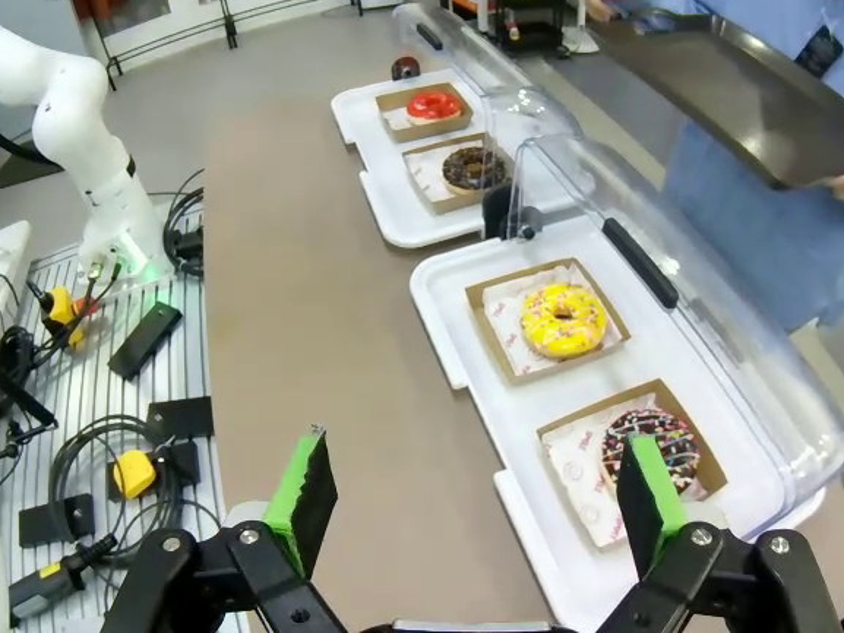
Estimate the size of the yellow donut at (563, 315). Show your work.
Physical span ≈ 9.2 cm
Edges: (521, 321), (606, 321)
Span in pixels = 606 − 521 = 85 px
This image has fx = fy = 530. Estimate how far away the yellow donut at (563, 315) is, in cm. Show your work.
Distance = focal length × physical span / span in pixels = 530 × 9.2 / 85 = 57.4 cm
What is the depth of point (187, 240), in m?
0.906
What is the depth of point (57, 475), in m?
0.596
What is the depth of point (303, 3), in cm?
380.1
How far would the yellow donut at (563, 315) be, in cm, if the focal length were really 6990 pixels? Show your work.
Distance = focal length × physical span / span in pixels = 6990 × 9.2 / 85 = 756.6 cm
